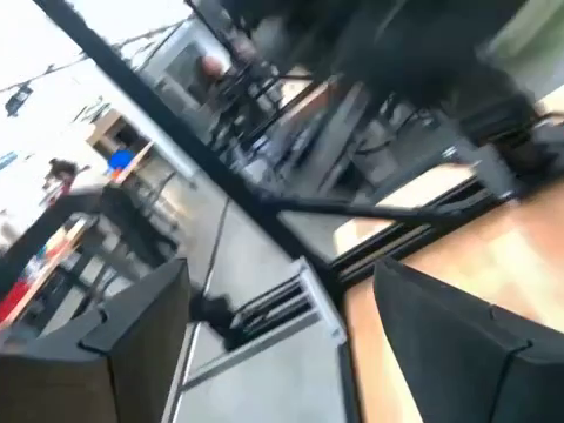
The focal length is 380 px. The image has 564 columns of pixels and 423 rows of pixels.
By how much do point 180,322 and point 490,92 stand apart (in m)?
0.560

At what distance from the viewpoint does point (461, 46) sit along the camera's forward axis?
0.178 meters

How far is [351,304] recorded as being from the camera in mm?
663

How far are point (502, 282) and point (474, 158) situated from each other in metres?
0.242

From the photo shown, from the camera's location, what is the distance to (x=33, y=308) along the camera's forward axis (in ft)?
10.874

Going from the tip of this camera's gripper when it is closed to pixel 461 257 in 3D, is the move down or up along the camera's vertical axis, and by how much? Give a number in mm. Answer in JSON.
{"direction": "down", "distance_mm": 50}

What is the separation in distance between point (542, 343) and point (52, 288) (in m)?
4.102

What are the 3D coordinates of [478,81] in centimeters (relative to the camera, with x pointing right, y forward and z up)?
(26.4, 53.3, 17.5)

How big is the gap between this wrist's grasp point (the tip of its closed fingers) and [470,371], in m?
0.052

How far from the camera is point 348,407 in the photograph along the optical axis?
20.65 inches

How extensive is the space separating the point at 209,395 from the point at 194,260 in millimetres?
1843

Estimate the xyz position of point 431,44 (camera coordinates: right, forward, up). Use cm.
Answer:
(6.8, 18.0, 7.7)

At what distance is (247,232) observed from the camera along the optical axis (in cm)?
339.0

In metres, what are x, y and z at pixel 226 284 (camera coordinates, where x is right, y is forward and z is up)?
(-0.438, 2.940, -0.569)

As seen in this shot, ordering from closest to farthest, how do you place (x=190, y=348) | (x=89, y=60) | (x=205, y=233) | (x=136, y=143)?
1. (x=89, y=60)
2. (x=190, y=348)
3. (x=205, y=233)
4. (x=136, y=143)

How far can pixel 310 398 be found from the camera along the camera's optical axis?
5.379 feet

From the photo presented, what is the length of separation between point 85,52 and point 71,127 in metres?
5.132

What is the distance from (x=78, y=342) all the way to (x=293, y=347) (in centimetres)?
200.2

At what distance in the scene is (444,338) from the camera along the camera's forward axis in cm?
7.8

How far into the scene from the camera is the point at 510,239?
1.793ft

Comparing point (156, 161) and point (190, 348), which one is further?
point (156, 161)

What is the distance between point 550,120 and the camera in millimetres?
574

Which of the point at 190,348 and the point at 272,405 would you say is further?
the point at 190,348

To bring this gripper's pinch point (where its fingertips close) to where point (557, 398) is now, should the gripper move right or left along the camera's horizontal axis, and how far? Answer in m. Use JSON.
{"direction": "right", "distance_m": 0.036}

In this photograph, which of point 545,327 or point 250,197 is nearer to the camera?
point 545,327

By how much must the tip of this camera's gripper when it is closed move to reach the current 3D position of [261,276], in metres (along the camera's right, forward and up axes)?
(-0.149, 2.531, -0.433)

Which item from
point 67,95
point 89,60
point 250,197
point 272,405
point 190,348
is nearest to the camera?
point 89,60
